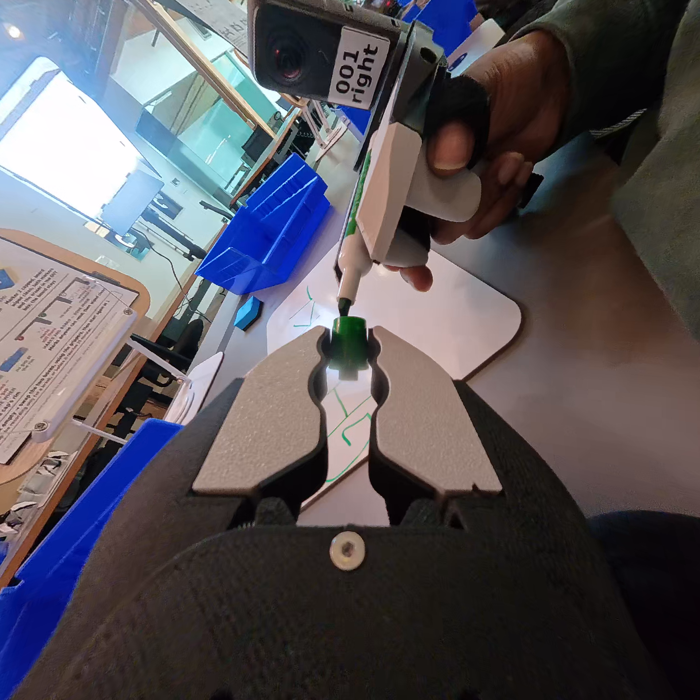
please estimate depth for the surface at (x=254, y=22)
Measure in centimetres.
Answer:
15.9 cm
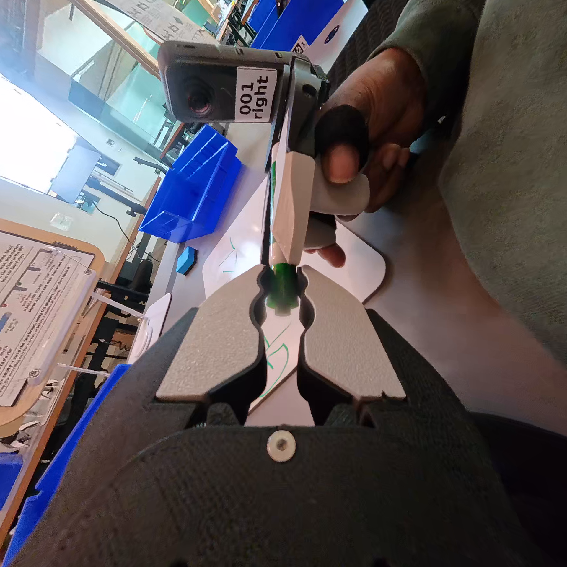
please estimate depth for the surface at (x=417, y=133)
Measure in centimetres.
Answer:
18.3 cm
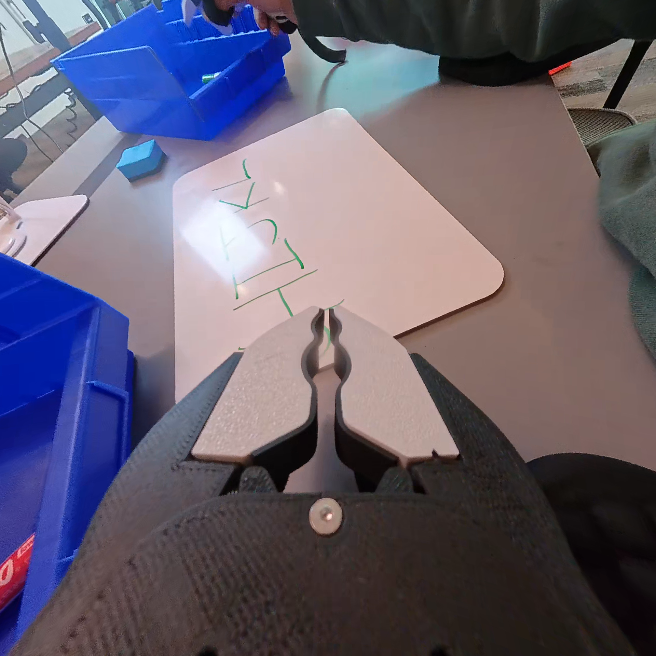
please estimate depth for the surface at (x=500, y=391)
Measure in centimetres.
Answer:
14.2 cm
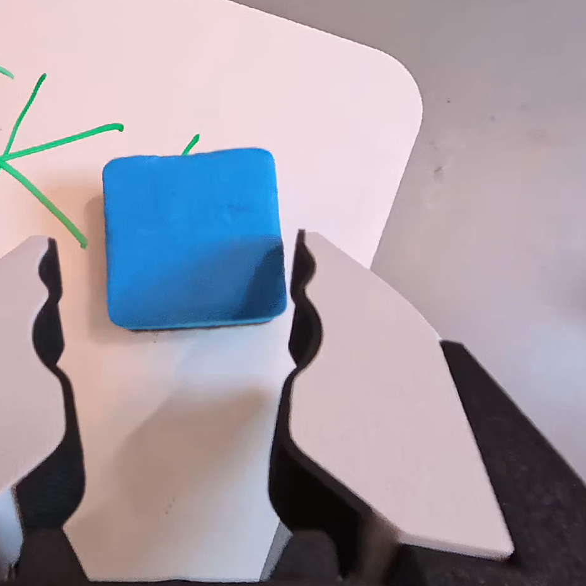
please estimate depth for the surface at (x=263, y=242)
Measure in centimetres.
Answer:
14.2 cm
